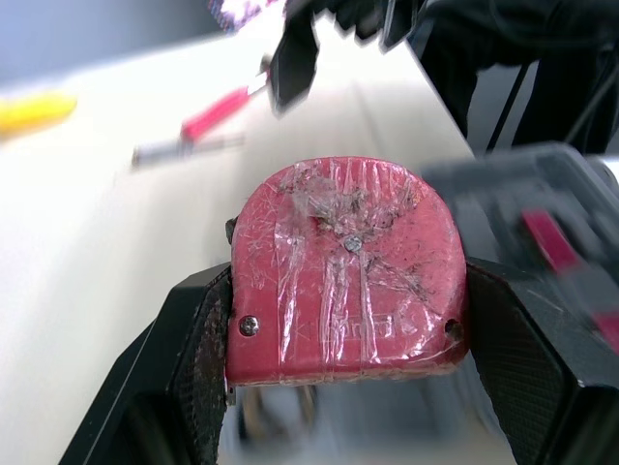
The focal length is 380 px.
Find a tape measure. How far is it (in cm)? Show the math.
Location: (346, 265)
Edge pixels: (232, 272), (465, 265)
Size in the image = sqrt((465 - 232)^2 + (272 - 265)^2) = 233 px
Actual size: about 5.5 cm
Distance = focal length * actual size / size in the image = 380 * 5.5 / 233 = 9.0 cm
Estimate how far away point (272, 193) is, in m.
0.099
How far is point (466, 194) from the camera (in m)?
0.276
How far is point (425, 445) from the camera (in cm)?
17.3
